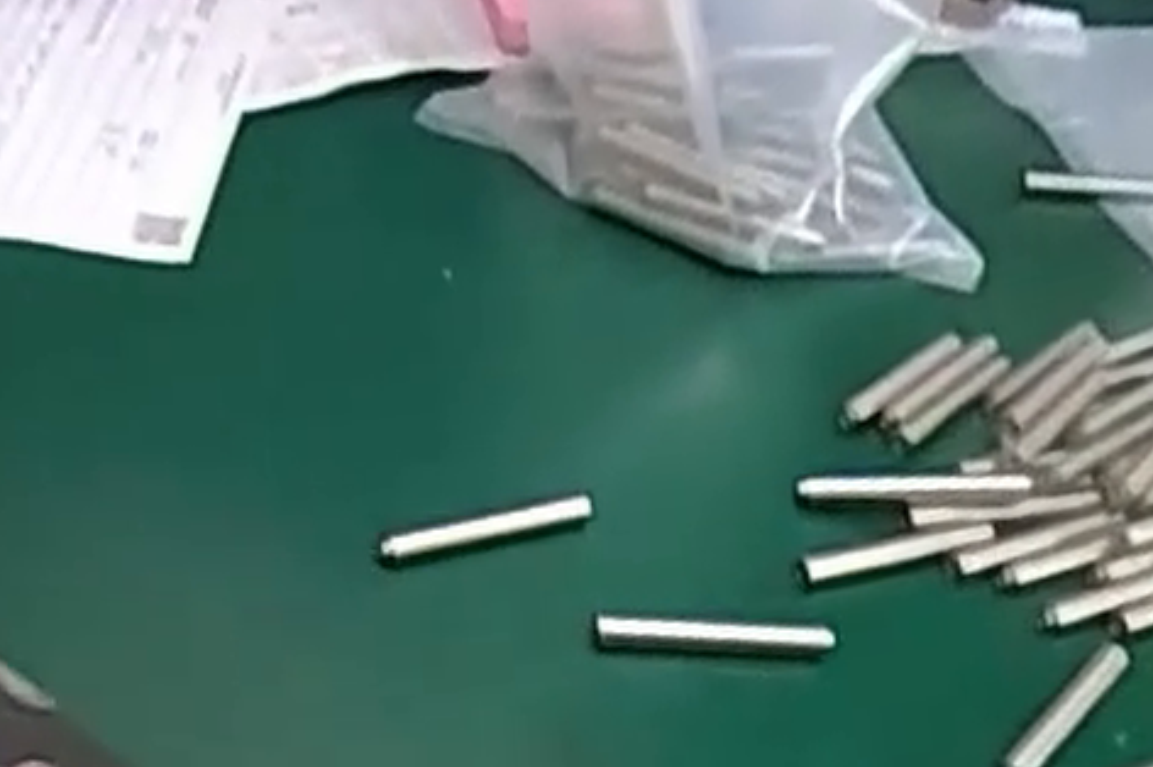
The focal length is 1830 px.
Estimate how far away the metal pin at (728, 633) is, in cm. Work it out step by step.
Edge pixels: (592, 633), (836, 640)
True size ~ 5.9 cm
Size in the image = sqrt((836 - 592)**2 + (640 - 633)**2) = 244 px
Depth = focal length * true size / size in the image = 1830 * 5.9 / 244 = 44.2 cm
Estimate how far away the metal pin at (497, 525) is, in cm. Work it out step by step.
Edge pixels: (375, 555), (594, 508)
True size ~ 5.7 cm
Size in the image = sqrt((594 - 375)**2 + (555 - 508)**2) = 224 px
Depth = focal length * true size / size in the image = 1830 * 5.7 / 224 = 46.6 cm
